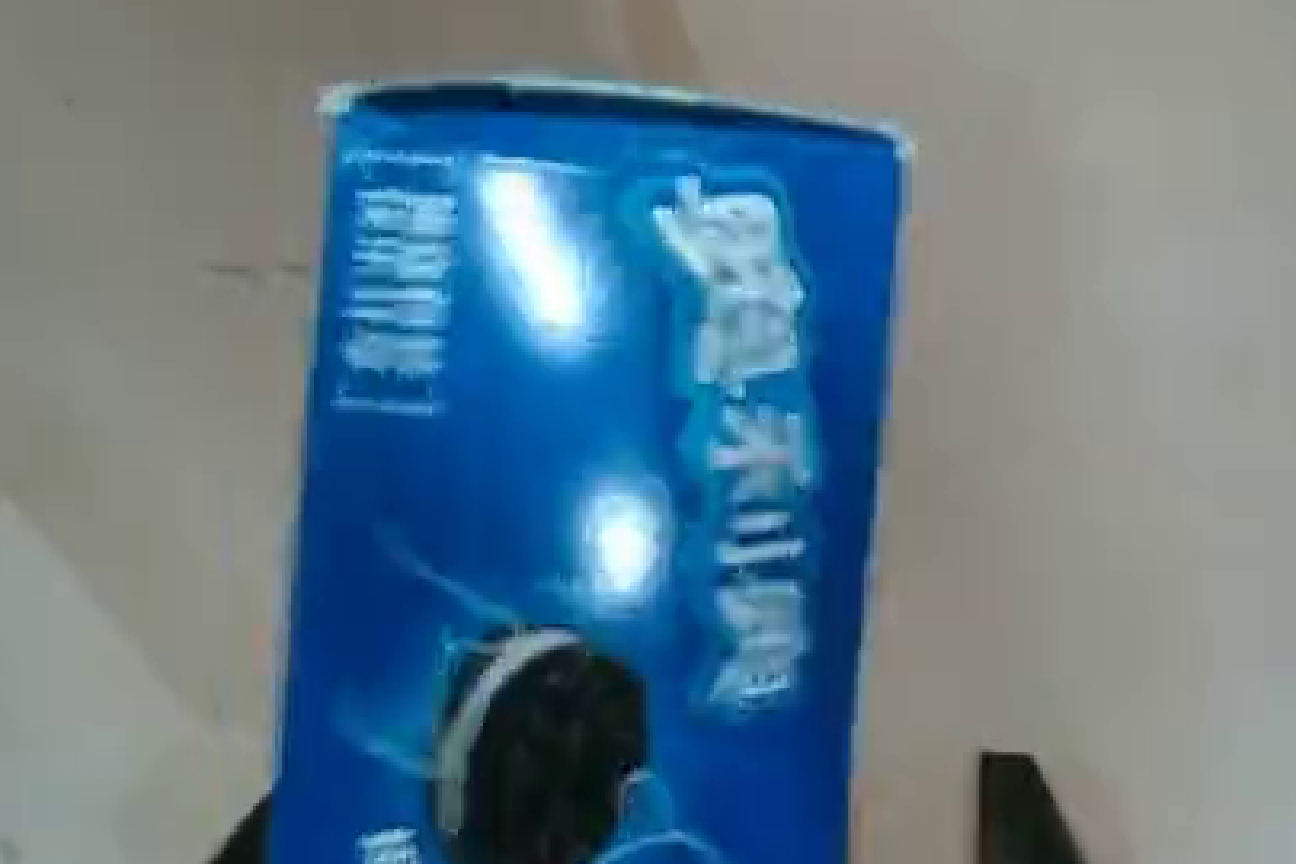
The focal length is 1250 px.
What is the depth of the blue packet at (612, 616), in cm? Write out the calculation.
Physical size ≈ 7.4 cm
Edge pixels: (292, 602), (857, 628)
Size in pixels = sqrt((857 - 292)^2 + (628 - 602)^2) = 566 px
Distance = focal length * physical size / size in pixels = 1250 * 7.4 / 566 = 16.3 cm
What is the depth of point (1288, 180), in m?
0.454
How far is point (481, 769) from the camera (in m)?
0.159
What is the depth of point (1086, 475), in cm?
53.2
